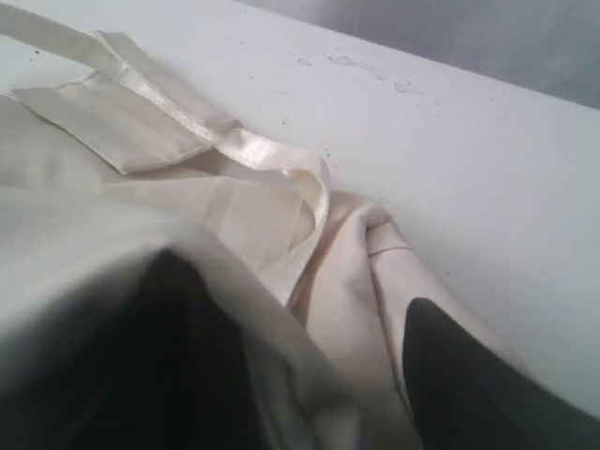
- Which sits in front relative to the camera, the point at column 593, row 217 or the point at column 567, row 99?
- the point at column 593, row 217
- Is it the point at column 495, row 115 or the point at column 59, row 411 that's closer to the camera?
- the point at column 59, row 411
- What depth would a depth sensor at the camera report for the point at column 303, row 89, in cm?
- 32.4 centimeters
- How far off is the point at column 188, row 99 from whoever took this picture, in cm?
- 28.6 centimeters
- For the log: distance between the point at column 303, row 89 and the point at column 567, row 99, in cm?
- 22.5 centimeters
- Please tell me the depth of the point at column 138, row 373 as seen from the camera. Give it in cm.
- 8.5 centimeters
